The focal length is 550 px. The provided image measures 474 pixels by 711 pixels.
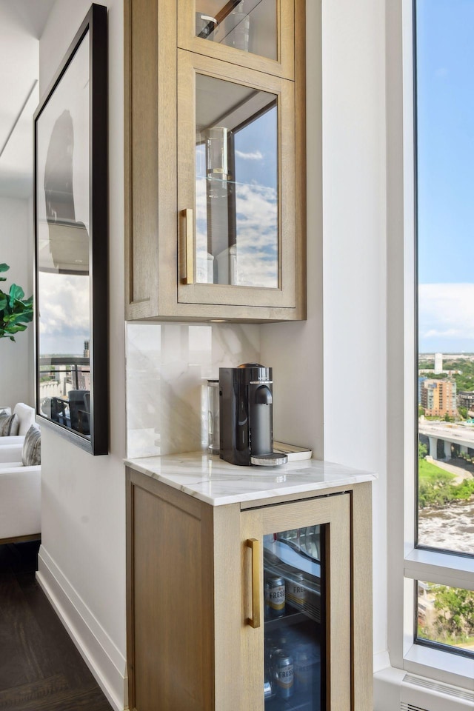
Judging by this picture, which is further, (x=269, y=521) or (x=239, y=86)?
(x=239, y=86)

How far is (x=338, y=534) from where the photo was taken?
4.85ft

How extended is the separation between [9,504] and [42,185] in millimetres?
1876

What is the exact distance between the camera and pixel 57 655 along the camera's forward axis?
85.8 inches

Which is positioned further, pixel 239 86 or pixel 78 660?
pixel 78 660

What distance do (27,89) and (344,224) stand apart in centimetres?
289

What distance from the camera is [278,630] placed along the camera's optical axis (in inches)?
55.7

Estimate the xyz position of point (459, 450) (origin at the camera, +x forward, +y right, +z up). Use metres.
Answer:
(1.76, 0.72, -0.31)

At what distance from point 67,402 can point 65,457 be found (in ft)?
1.10

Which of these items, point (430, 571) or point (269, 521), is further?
point (430, 571)

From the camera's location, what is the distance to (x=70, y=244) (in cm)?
233

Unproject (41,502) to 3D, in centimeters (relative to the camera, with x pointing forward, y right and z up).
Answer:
(328, -118, -88)

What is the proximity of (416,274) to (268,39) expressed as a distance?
89 centimetres

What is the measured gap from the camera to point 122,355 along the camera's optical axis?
184 centimetres

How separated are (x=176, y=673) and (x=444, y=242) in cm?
152

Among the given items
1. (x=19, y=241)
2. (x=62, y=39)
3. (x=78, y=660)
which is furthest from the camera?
(x=19, y=241)

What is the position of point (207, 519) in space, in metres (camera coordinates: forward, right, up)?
(1.29, -0.07, -0.39)

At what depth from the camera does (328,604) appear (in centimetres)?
146

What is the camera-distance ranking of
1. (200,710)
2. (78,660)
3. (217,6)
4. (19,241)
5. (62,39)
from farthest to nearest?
(19,241) → (62,39) → (78,660) → (217,6) → (200,710)

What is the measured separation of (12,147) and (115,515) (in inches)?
159

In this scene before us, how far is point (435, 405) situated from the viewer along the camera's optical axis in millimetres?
1823

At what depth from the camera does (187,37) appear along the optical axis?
5.06ft

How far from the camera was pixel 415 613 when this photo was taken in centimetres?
184
